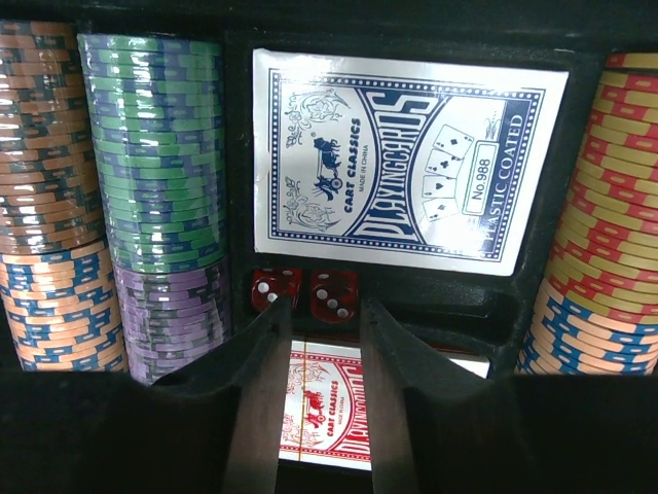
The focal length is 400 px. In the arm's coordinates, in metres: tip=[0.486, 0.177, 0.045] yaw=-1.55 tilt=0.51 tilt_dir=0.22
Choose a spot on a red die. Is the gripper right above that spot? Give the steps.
Red die: at (334, 288)
Spot straight below the gripper: (325, 303)
Error right in the picture ≈ 0.003 m
Error up in the picture ≈ 0.006 m
Picture right, in the arm's axes = (cos(yaw), sin(yaw)) = (cos(-1.55), sin(-1.55)) = (0.021, -1.000)
Picture up, in the arm's axes = (-sin(yaw), cos(yaw)) = (1.000, 0.021)
Move = error right × picture right + error up × picture up = 0.003 × (0.021, -1.000) + 0.006 × (1.000, 0.021) = (0.006, -0.003) m
Target = tip + move = (0.486, 0.177) + (0.006, -0.003) = (0.492, 0.174) m
Length of the move = √(0.006² + (-0.003)²) = 0.007 m
Lined up (within 0.02 m)? 0.007 < 0.02, so yes
